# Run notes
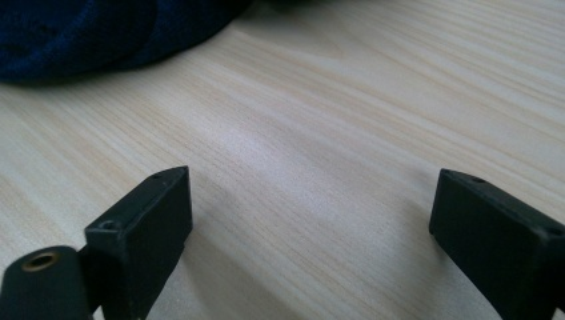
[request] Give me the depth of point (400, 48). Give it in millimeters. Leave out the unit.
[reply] 145
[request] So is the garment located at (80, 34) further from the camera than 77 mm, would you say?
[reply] Yes.
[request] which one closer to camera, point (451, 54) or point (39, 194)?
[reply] point (39, 194)
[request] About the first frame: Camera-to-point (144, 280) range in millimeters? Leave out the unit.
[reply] 61
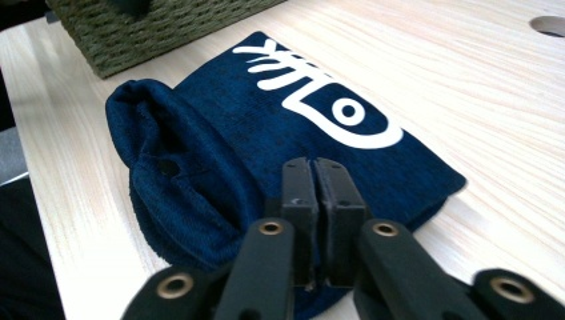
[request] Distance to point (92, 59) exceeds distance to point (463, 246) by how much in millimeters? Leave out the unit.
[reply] 133
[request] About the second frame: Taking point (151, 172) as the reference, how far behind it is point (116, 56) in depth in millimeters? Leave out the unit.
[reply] 170
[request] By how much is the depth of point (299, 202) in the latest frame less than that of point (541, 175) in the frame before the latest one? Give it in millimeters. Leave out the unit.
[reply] 34
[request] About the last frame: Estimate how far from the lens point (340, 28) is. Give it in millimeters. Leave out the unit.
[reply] 344
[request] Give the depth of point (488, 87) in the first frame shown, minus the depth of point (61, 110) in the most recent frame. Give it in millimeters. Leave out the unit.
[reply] -169
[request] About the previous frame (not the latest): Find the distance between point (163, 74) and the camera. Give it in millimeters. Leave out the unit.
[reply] 136
